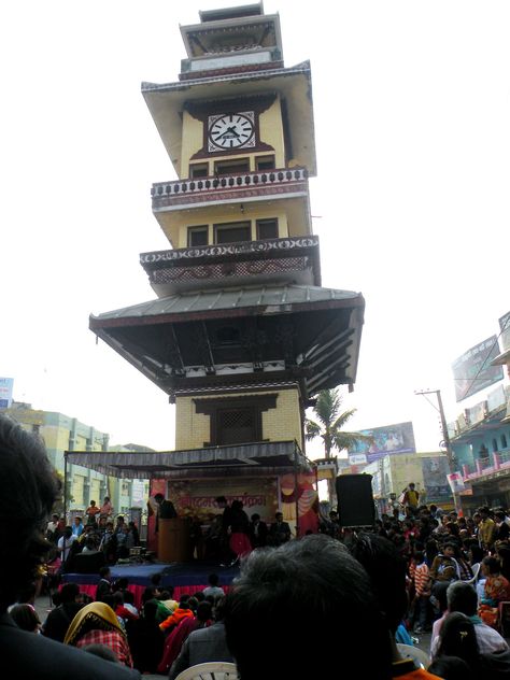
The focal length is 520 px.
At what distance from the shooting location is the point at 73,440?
214 ft

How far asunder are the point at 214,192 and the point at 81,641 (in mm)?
18228

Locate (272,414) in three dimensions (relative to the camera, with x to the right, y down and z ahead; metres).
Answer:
(0.59, 2.50, 17.53)

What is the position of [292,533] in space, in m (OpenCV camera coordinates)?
(1.13, 5.90, 15.98)

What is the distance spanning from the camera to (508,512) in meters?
19.6

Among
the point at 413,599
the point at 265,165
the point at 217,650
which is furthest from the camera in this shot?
the point at 265,165

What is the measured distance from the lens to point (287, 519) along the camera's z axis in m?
16.6

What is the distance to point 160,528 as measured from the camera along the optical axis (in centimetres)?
1517

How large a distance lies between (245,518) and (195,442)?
161 inches

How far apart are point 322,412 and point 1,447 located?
40663mm

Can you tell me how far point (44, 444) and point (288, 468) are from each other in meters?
15.6

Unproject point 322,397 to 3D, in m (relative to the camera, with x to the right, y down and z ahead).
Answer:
(5.28, 4.52, 41.06)

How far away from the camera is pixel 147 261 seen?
19.5 m

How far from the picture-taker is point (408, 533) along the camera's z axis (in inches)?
603

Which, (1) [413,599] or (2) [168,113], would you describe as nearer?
(1) [413,599]

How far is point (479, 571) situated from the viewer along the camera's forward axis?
10.6m

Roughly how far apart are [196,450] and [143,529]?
32.2ft

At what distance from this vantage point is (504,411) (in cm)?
3862

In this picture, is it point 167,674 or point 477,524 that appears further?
point 477,524

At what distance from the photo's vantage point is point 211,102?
23.4 m

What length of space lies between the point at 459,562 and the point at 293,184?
1451cm

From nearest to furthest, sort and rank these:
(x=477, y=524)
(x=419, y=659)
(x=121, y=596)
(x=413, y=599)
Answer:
(x=419, y=659)
(x=121, y=596)
(x=413, y=599)
(x=477, y=524)

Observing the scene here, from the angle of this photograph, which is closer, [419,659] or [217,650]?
[419,659]
